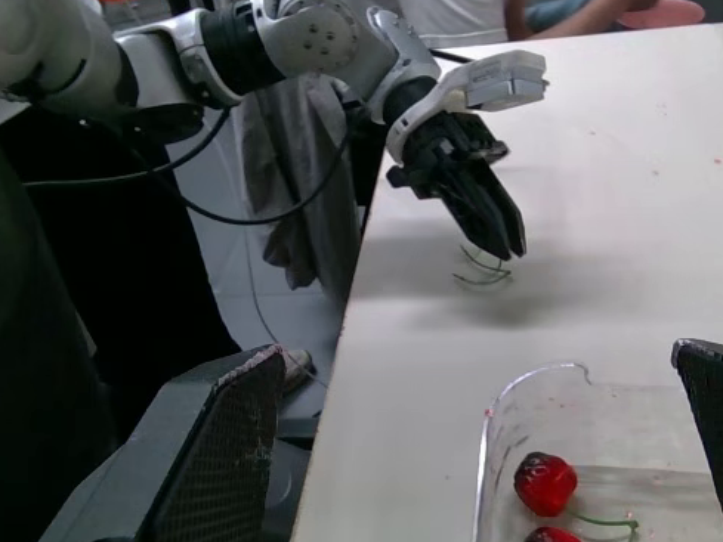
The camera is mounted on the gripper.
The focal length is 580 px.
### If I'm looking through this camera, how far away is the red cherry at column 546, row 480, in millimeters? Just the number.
294

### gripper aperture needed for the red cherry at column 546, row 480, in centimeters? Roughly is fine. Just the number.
3

